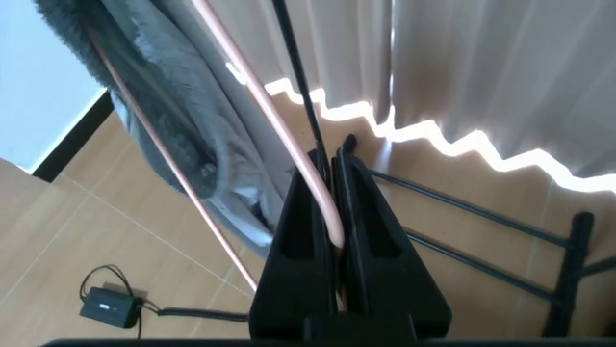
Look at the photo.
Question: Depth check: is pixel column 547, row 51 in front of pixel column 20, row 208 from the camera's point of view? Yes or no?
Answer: Yes

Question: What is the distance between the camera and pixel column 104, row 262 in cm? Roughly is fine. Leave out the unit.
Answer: 123

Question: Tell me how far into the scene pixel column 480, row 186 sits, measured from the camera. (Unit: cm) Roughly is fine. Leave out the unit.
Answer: 100

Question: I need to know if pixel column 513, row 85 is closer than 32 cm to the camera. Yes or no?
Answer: No

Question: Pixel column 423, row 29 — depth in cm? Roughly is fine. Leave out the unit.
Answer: 76

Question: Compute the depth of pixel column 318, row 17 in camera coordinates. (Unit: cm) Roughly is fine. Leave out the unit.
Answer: 87

